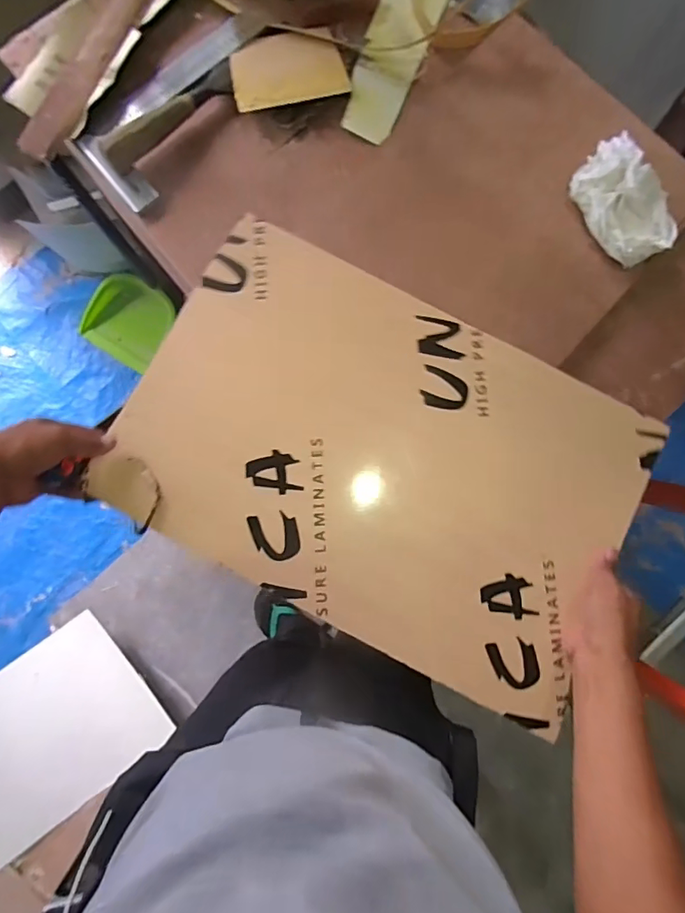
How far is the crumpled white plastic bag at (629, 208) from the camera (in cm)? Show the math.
Endpoints: (599, 142), (658, 253)
True size ≈ 15.6 cm
Apparent size = √((658 - 599)² + (253 - 142)²) = 126 px
Focal length ≈ 500 px
Depth = focal length × true size / apparent size = 500 × 15.6 / 126 = 61.9 cm
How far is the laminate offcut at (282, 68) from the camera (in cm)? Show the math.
Endpoints: (231, 80), (342, 59)
True size ≈ 14.6 cm
Apparent size = √((342 - 231)² + (80 - 59)²) = 113 px
Depth = focal length × true size / apparent size = 500 × 14.6 / 113 = 64.6 cm
